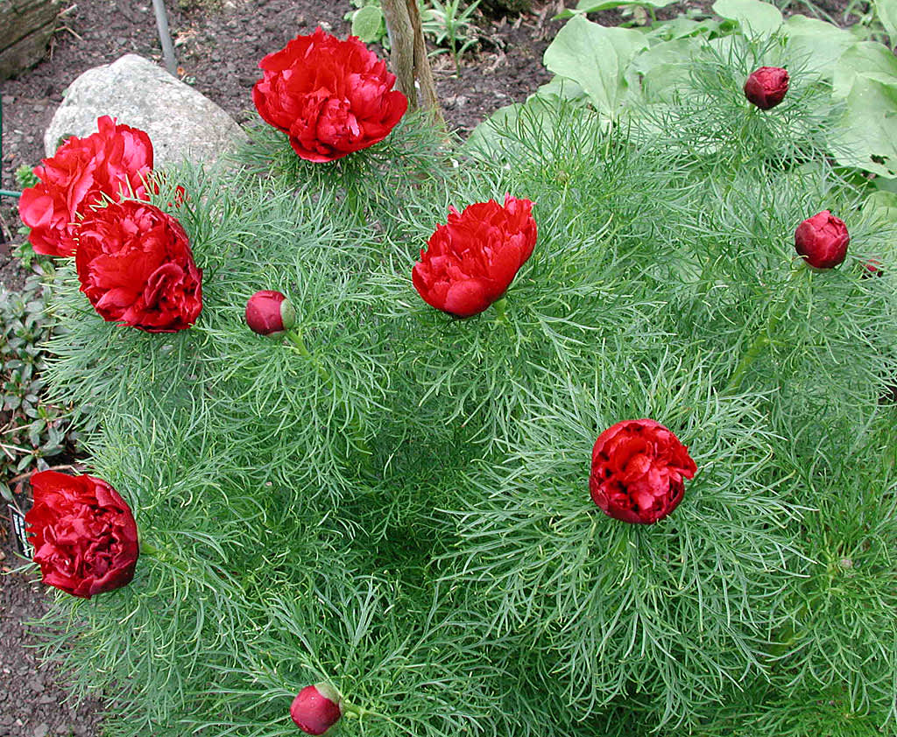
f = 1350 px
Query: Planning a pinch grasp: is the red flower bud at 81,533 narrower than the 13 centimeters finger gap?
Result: Yep
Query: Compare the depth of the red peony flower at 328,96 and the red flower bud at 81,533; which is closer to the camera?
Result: red flower bud
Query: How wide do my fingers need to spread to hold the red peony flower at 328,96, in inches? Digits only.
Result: 3.2
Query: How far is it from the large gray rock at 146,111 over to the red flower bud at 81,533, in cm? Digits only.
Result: 58.3
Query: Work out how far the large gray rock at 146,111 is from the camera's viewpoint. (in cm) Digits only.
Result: 113.7
